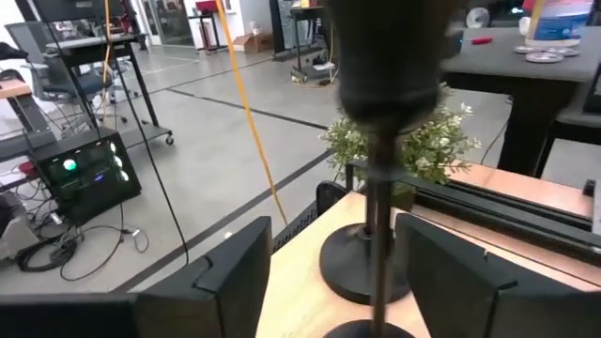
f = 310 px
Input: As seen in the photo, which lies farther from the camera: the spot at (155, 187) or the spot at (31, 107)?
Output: spot at (155, 187)
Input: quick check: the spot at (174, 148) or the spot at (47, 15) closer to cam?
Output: spot at (47, 15)
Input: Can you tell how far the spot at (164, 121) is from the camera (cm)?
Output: 354
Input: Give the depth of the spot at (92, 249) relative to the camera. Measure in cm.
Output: 173
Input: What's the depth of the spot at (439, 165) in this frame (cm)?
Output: 36
